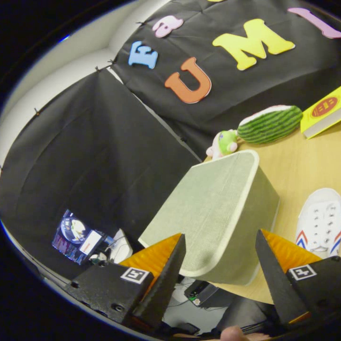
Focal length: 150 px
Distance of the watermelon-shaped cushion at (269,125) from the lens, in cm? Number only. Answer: 44.7
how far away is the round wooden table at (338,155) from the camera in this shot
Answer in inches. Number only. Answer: 8.1
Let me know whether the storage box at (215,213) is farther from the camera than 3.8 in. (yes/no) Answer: yes
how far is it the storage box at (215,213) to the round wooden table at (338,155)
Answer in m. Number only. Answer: 0.371
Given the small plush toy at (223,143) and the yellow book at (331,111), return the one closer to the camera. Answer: yellow book
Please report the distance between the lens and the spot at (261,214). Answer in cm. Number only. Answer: 22.4
